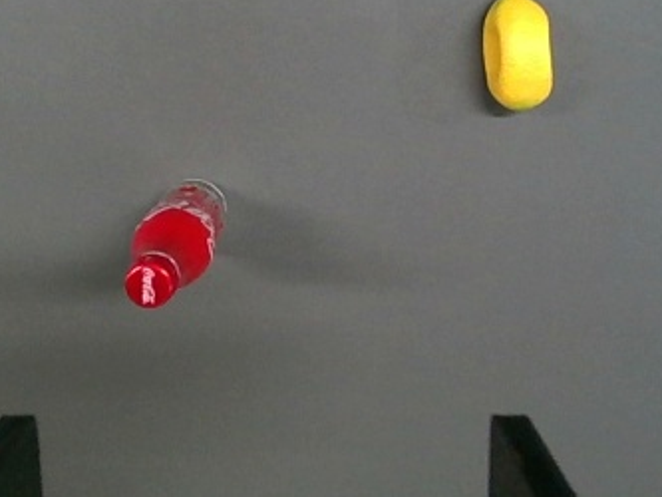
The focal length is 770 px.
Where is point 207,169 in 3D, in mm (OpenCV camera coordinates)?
(-97, -62, 594)

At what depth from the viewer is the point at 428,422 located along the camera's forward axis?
0.66 m

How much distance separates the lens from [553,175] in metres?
0.61

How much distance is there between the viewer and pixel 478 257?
62.3 cm

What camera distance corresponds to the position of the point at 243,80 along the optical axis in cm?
57.7

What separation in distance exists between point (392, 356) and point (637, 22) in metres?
0.33

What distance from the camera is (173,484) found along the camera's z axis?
664 millimetres

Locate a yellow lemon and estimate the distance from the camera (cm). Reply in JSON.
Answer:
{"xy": [517, 52], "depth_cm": 53.2}

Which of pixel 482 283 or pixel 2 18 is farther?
pixel 482 283

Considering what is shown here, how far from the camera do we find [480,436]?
664 millimetres

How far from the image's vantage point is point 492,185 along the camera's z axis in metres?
0.61

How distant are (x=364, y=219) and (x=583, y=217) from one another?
6.87 inches

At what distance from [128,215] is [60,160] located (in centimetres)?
6.8

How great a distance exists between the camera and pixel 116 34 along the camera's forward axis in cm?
56.4

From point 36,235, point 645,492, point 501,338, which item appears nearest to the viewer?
point 36,235

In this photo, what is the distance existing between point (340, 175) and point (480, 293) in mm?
149

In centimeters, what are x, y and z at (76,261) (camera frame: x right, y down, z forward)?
(-20.4, 1.0, 61.0)

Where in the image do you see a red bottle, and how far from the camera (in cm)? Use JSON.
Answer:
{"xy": [171, 249], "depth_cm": 44.8}

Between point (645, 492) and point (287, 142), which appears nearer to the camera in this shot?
point (287, 142)
